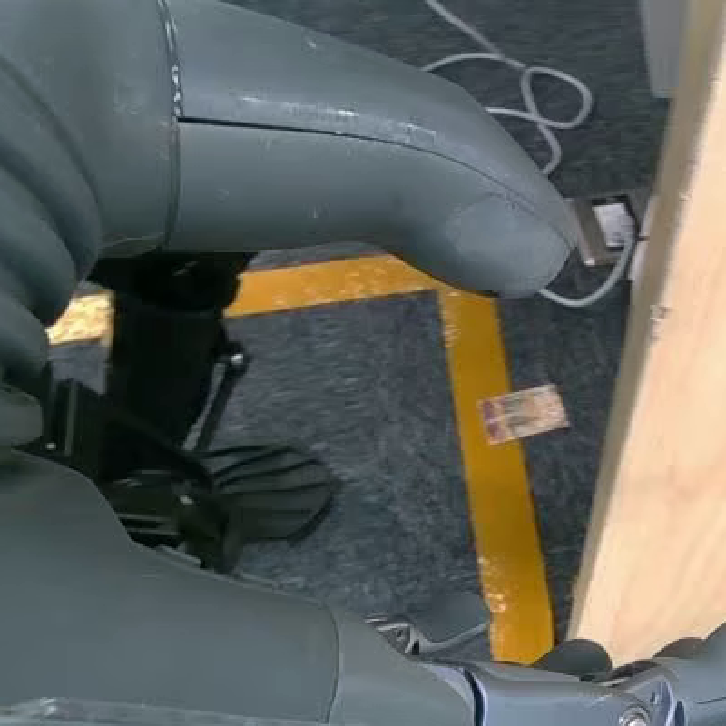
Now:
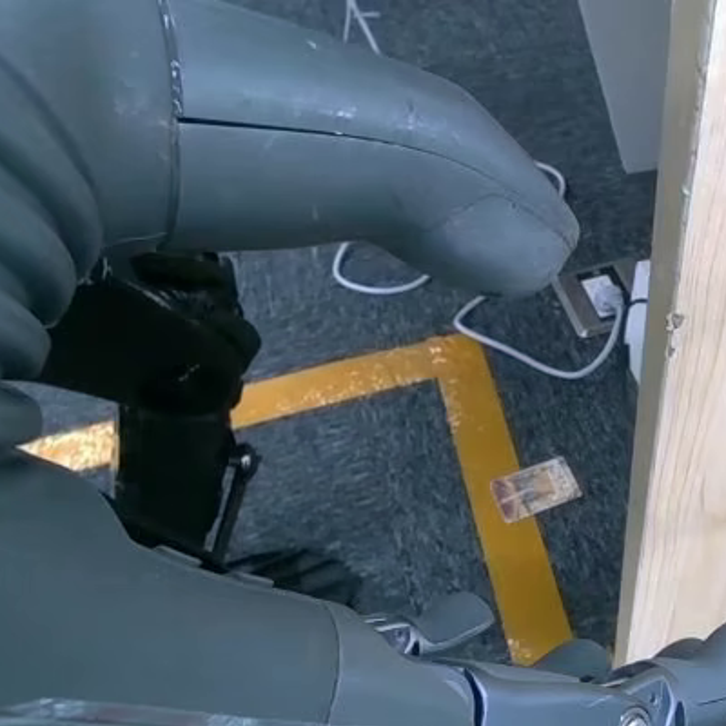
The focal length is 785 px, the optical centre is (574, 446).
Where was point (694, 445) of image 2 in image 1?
[668, 425]
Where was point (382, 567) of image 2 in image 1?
[363, 472]
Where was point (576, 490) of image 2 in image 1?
[563, 420]
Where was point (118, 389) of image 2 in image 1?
[114, 277]
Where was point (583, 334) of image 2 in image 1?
[589, 262]
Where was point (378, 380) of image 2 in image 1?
[377, 285]
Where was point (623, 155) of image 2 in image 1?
[653, 80]
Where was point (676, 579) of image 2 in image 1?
[639, 540]
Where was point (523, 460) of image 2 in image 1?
[514, 383]
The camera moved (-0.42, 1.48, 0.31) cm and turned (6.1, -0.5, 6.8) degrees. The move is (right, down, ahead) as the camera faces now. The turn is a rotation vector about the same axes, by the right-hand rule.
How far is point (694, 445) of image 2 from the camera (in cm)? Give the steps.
Same point in image 1: (668, 425)
Lens distortion: small
Corrected for the turn = (668, 425) rotated by (-6.1, 0.5, -6.8) degrees = (677, 497)
Disparity in y = 497 - 445 = 52 px
Pixels from centre = 497 - 446 = 51 px
Depth = (focal length · move down - pixels from centre · move ahead) / disparity = (785 · 1.48 - 51 · 0.31) / 52 = (1161.8 - 15.81) / 52 = 1145.99 / 52 = 22.0 cm
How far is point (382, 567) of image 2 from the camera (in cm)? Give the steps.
Same point in image 1: (363, 472)
Lens distortion: small
Corrected for the turn = (363, 472) rotated by (-6.1, 0.5, -6.8) degrees = (378, 581)
Disparity in y = 581 - 567 = 14 px
Pixels from centre = 581 - 446 = 135 px
Depth = (focal length · move down - pixels from centre · move ahead) / disparity = (785 · 1.48 - 135 · 0.31) / 14 = (1161.8 - 41.85) / 14 = 1119.95 / 14 = 80.0 cm
